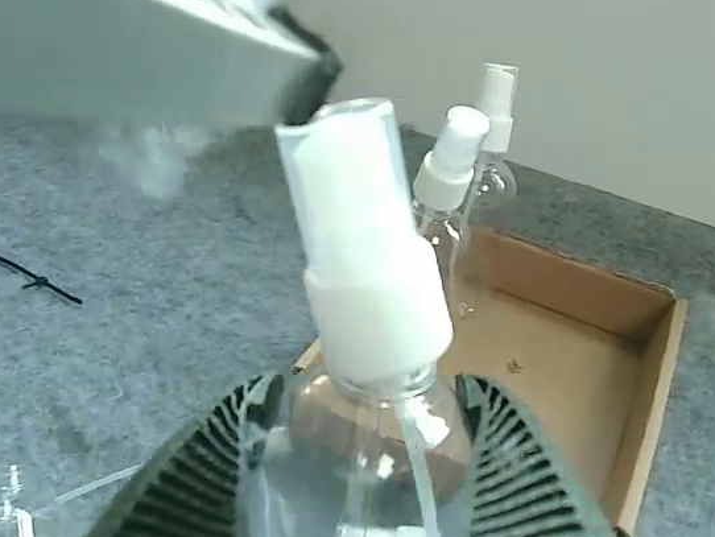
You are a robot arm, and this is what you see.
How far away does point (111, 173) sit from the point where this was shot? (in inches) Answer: ~18.2 in.
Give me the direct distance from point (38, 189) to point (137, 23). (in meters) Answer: ~0.382 m.
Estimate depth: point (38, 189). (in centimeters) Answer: ~44.2 cm.
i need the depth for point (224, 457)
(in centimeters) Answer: ~9.7 cm.
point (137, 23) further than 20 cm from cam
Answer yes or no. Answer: No.
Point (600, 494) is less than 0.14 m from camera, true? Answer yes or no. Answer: No.
